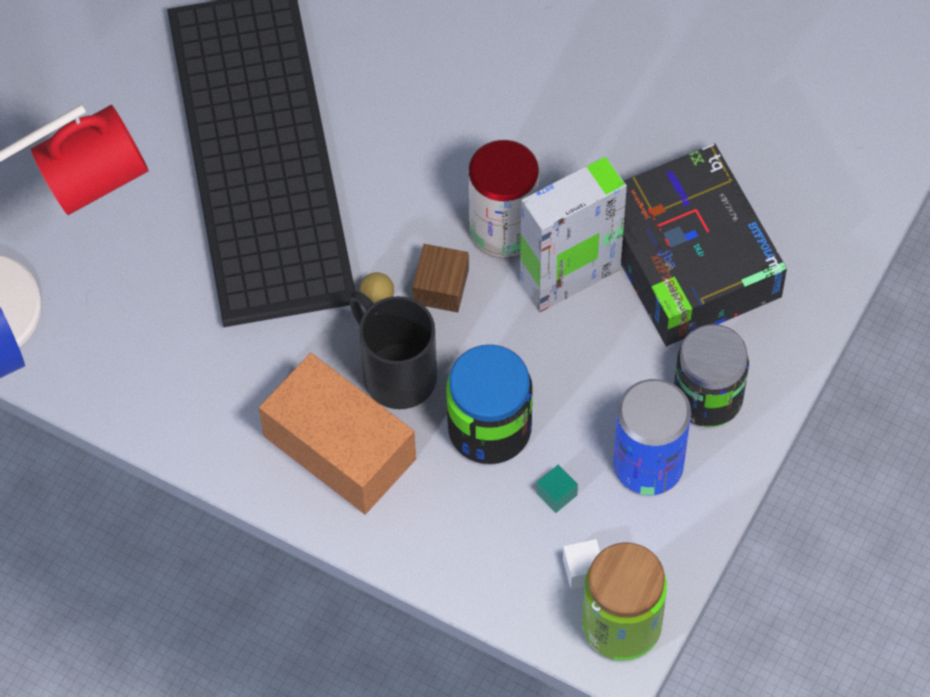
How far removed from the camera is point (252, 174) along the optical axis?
9.907 feet

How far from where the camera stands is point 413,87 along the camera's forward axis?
3.081 meters

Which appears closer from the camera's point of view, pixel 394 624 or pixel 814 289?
pixel 814 289

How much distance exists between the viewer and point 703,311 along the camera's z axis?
2.920m

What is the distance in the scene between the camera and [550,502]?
2.868 metres

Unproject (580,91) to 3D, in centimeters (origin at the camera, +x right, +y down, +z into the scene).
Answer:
(11.5, -25.5, 307.7)

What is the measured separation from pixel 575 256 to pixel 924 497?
0.971m

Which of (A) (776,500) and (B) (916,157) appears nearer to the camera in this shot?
(B) (916,157)

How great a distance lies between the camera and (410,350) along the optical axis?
294.9 centimetres

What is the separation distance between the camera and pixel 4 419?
12.411 feet

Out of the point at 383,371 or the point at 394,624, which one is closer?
the point at 383,371

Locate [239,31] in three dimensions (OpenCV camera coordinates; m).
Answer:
(-0.224, -0.316, 3.091)

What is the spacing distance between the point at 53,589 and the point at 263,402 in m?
0.912

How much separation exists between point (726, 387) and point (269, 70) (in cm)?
57.9

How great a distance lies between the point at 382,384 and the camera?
9.464 ft

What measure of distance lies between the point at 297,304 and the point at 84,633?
2.776 ft

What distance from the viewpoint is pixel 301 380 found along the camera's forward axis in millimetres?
2868
